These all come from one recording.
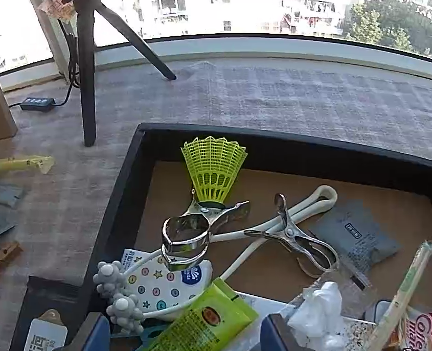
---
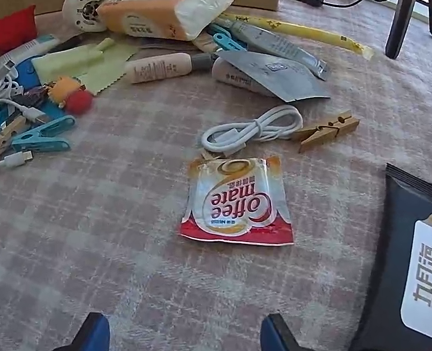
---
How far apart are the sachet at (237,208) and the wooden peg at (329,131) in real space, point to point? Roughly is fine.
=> 88 mm
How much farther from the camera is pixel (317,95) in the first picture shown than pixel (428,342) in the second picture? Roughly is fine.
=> 297 mm
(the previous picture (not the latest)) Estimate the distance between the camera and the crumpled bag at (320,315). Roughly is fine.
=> 179 mm
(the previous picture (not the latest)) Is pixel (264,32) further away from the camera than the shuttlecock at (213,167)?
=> yes
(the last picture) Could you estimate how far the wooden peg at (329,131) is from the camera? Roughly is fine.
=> 210 mm
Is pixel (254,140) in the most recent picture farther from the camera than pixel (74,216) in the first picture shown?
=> no
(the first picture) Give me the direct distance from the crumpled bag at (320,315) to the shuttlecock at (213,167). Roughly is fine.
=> 157 mm
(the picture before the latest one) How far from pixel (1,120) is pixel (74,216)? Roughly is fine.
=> 217 mm
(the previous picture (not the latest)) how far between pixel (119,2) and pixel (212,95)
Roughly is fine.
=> 221 mm
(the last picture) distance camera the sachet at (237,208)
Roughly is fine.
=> 183 mm
